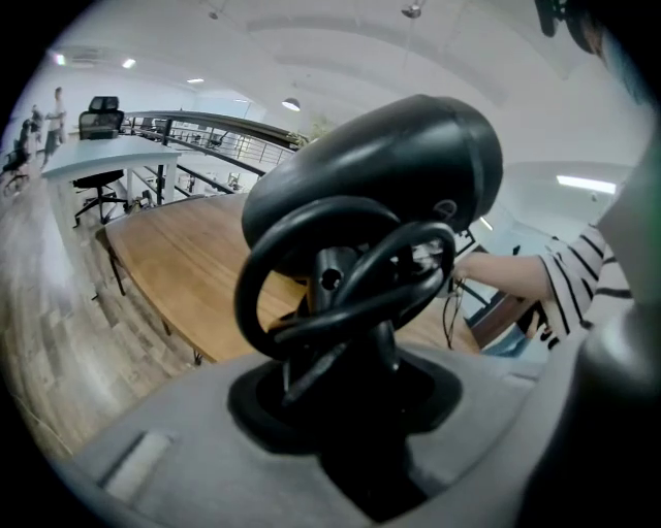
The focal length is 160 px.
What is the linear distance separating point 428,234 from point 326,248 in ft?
0.158

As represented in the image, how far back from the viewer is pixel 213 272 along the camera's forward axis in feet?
0.720

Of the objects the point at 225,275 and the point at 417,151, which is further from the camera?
the point at 225,275

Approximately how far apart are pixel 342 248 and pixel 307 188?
3.4cm

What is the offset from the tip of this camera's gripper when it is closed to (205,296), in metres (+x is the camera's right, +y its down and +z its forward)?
(-0.197, -0.004, 0.074)

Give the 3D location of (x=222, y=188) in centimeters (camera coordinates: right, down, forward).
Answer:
(-76.0, -50.0, 85.3)

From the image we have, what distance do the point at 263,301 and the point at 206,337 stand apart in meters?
0.099

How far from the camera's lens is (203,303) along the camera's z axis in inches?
6.91

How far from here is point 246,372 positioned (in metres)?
0.060

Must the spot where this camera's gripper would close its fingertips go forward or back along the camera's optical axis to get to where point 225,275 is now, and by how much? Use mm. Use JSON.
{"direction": "forward", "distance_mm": 118}

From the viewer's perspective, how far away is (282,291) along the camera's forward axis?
264 mm

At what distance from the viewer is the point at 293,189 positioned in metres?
0.073

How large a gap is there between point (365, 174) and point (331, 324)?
0.210 ft

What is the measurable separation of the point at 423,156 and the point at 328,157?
0.043 metres

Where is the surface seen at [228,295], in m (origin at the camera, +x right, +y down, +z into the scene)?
(-0.162, 0.050, 0.206)

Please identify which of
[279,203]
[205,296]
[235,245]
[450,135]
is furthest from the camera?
[235,245]

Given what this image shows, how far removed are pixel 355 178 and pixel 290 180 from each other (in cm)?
3.4

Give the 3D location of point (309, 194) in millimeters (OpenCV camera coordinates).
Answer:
(-13, -33, 72)

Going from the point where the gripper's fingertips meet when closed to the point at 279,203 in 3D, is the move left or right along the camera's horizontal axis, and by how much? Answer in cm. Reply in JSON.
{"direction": "left", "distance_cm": 3.8}

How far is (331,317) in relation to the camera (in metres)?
0.058

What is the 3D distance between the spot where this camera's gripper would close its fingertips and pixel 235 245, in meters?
0.299

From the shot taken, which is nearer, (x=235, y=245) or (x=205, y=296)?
(x=205, y=296)

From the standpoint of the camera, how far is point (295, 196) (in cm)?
7.4

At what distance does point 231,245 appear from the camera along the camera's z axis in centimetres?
28.7

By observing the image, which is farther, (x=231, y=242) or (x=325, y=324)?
(x=231, y=242)

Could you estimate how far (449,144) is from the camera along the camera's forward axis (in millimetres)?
48

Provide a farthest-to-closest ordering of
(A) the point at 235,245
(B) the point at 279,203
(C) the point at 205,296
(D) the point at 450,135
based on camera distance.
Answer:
(A) the point at 235,245 → (C) the point at 205,296 → (B) the point at 279,203 → (D) the point at 450,135
